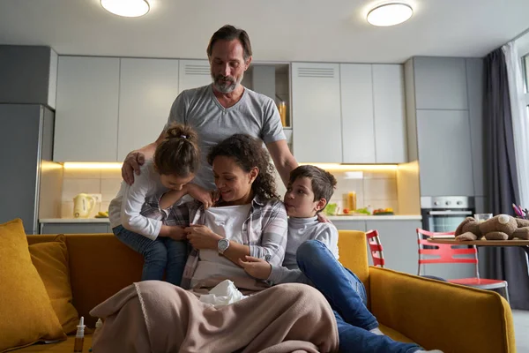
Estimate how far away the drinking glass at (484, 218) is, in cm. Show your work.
Opposite edges: (473, 217), (493, 215)
Real size ≈ 12.4 cm
Apparent size = √((493 − 473)² + (217 − 215)²) = 20 px
Focal length ≈ 440 px
Depth = focal length × real size / apparent size = 440 × 12.4 / 20 = 272.8 cm
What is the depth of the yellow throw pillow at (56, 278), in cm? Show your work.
Opposite edges: (45, 241), (71, 333)
Real size ≈ 37.3 cm
Apparent size = √((71 − 45)² + (333 − 241)²) = 96 px
Depth = focal length × real size / apparent size = 440 × 37.3 / 96 = 171.0 cm
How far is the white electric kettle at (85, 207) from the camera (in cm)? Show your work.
Opposite edges: (84, 193), (84, 218)
Real size ≈ 25.2 cm
Apparent size = 218 − 193 = 25 px
Depth = focal length × real size / apparent size = 440 × 25.2 / 25 = 443.5 cm
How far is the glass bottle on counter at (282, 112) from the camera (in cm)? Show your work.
Opposite edges: (283, 99), (283, 126)
Real size ≈ 28.7 cm
Apparent size = 126 − 99 = 27 px
Depth = focal length × real size / apparent size = 440 × 28.7 / 27 = 467.7 cm
